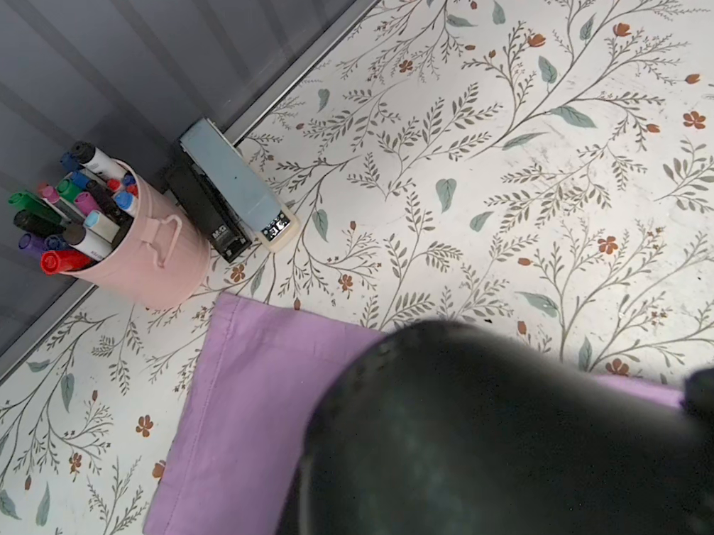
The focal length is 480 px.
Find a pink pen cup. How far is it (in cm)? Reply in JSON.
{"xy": [153, 267], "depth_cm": 39.6}
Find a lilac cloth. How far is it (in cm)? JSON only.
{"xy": [276, 353], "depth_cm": 40.7}
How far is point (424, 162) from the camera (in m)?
0.45
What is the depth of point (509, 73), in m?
0.46
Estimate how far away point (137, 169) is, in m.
0.49
